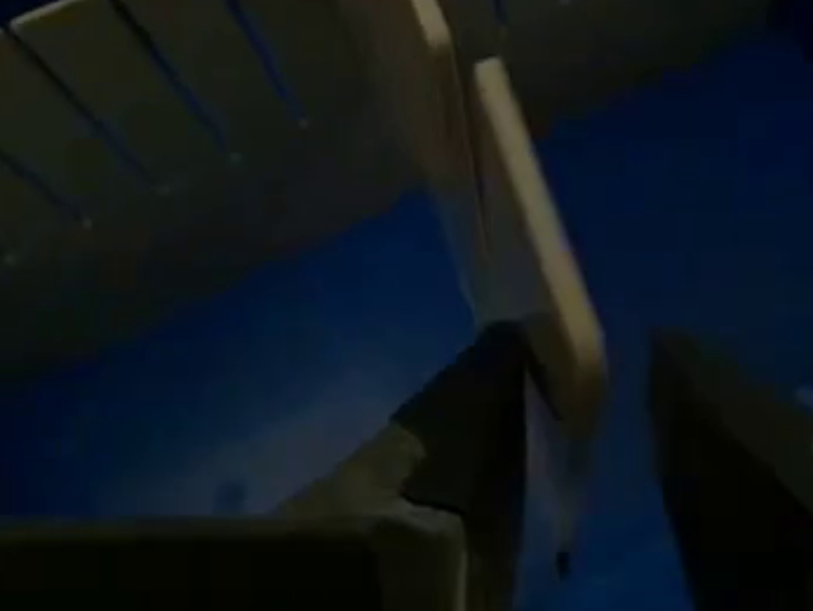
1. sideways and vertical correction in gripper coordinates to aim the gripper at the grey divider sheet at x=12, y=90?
118 millimetres left, 26 millimetres up
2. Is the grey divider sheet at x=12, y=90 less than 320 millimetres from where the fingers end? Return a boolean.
True
